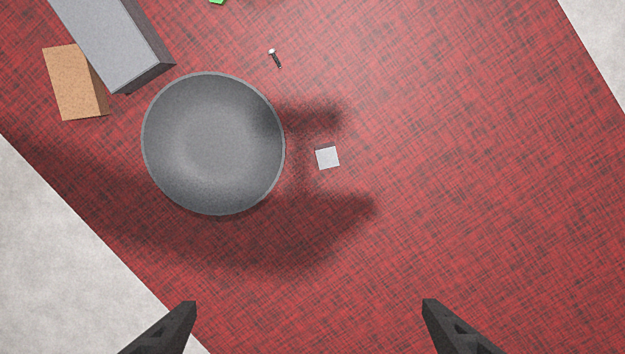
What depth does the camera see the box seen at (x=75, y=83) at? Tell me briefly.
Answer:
Somewhere near 39.3 cm.
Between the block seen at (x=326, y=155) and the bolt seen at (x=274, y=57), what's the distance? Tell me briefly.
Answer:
Best guess: 11.1 cm.
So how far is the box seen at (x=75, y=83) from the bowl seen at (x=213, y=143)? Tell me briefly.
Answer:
Estimated: 14.5 cm.
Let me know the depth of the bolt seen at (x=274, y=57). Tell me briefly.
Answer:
Somewhere near 39.6 cm.
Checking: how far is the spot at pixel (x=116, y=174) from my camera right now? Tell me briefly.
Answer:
About 43.7 cm.
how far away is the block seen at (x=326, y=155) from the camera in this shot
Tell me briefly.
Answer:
About 39.3 cm.
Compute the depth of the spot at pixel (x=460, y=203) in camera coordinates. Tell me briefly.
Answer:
Roughly 43.4 cm from the viewpoint.
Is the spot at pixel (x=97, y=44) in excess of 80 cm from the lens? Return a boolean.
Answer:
False
